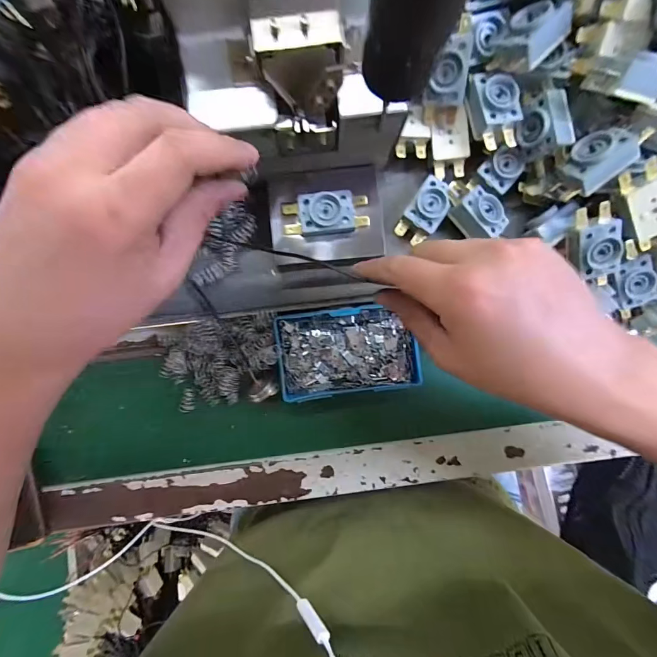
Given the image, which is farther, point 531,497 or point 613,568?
point 531,497

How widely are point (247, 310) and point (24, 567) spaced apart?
73.7 centimetres

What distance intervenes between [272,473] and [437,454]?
14.7 cm

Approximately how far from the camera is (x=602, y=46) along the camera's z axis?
0.717 ft

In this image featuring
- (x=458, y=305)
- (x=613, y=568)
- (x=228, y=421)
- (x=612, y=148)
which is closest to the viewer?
(x=458, y=305)

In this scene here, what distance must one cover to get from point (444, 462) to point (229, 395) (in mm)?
198

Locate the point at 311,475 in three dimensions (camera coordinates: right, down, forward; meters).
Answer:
(-0.015, 0.128, 0.307)

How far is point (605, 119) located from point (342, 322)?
0.234 m

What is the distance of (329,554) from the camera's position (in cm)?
28.6

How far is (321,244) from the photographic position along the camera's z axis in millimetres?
254

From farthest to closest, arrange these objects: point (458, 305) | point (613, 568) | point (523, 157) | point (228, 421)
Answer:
1. point (613, 568)
2. point (228, 421)
3. point (523, 157)
4. point (458, 305)

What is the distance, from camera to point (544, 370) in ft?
0.522

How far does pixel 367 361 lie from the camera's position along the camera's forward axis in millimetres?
301

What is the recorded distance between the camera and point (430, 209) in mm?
262

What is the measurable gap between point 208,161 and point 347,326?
18.3 cm

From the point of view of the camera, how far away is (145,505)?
305 millimetres

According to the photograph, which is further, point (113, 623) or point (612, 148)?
point (113, 623)

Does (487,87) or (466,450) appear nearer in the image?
(487,87)

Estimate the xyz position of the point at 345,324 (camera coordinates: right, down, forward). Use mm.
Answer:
(14, -4, 303)

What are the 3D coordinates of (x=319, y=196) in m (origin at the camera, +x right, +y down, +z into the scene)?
(-0.006, -0.092, 0.243)

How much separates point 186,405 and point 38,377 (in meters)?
0.139

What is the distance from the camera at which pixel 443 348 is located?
188 millimetres

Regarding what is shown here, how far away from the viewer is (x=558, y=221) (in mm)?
256
